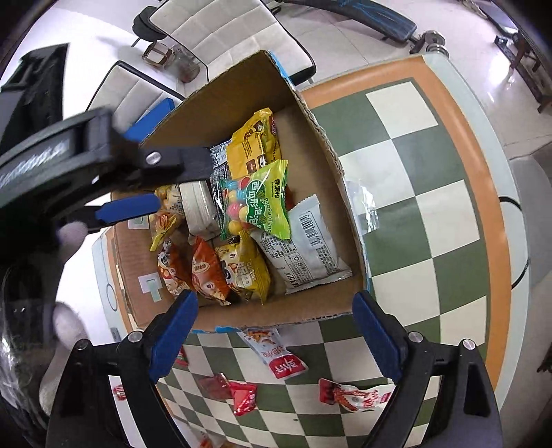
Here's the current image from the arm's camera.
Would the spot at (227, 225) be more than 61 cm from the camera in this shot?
nope

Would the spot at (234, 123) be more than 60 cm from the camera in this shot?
nope

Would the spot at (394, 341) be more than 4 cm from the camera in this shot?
yep

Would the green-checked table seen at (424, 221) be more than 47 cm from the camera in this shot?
nope

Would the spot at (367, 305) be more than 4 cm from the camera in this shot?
yep

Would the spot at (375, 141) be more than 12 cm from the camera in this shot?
yep

